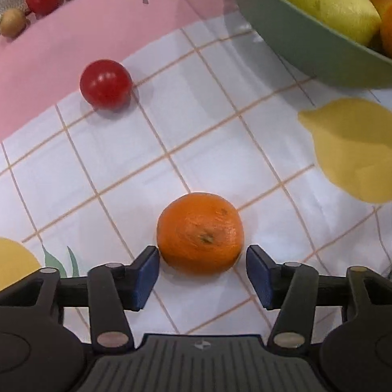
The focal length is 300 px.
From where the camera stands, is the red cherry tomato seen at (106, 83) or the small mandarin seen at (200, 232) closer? the small mandarin
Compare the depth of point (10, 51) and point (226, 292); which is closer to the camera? point (226, 292)
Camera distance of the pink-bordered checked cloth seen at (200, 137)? about 0.172 m
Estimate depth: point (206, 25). about 0.181 m
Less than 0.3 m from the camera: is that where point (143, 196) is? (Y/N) Y
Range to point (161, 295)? about 0.163 m
